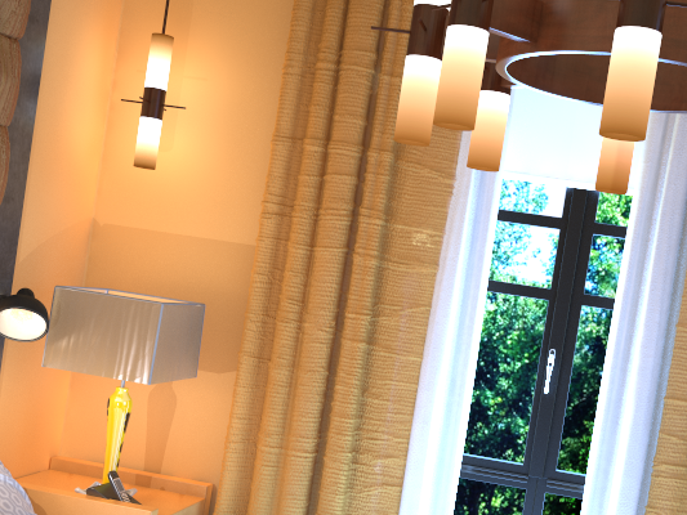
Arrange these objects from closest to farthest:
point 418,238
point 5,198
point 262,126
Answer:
point 5,198 → point 418,238 → point 262,126

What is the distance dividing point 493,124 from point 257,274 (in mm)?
1769

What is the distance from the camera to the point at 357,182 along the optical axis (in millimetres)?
4502

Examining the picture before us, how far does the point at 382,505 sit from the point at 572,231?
1374 millimetres

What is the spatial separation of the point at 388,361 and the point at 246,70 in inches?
53.2

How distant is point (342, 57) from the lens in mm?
4508

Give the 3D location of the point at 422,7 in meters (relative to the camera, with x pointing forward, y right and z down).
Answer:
(2.69, 0.18, -0.58)

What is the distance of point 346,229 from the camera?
448 cm

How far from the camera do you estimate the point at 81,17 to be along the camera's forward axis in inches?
180

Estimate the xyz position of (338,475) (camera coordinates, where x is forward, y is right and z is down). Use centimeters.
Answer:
(441, -2, 85)

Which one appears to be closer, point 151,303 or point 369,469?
point 151,303

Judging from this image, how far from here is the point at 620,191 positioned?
120 inches

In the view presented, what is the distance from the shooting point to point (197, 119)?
15.9 ft

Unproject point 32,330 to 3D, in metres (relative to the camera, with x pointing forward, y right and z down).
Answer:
(4.12, -1.10, 0.26)

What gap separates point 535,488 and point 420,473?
61 centimetres

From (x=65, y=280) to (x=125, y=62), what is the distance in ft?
3.13

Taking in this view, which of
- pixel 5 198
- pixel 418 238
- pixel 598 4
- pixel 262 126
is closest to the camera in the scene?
pixel 598 4

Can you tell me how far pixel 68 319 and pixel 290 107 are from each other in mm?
1194

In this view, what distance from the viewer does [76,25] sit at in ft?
14.9

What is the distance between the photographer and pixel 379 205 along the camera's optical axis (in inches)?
175

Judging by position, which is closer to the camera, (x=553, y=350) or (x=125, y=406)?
(x=125, y=406)

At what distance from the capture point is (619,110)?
211 centimetres

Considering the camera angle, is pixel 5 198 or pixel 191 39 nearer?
pixel 5 198
